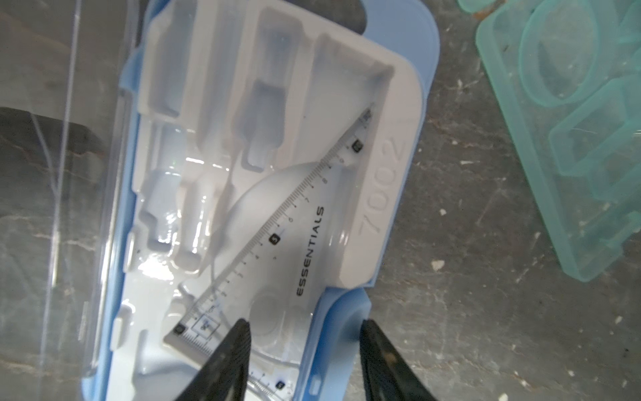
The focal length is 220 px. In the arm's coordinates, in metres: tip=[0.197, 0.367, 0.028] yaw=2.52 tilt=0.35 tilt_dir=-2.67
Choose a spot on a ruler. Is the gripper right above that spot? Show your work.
Ruler: pixel (288, 240)
Where the gripper would land: (309, 325)
Error right in the picture: about -0.009 m
Error up in the picture: about 0.037 m
Picture right, in the arm's axes = (cos(yaw), sin(yaw)) = (cos(2.52), sin(2.52)) = (-0.813, 0.582)
Picture up, in the arm's axes = (-sin(yaw), cos(yaw)) = (-0.582, -0.813)
Move = error right * picture right + error up * picture up = -0.009 * (-0.813, 0.582) + 0.037 * (-0.582, -0.813) = (-0.014, -0.035) m
New position = tip + move = (0.197, 0.367) + (-0.014, -0.035) = (0.183, 0.332) m
Distance to move = sqrt((-0.014)^2 + (-0.035)^2) = 0.038 m
Lined up (within 0.02 m)? 0.038 >= 0.02, so no
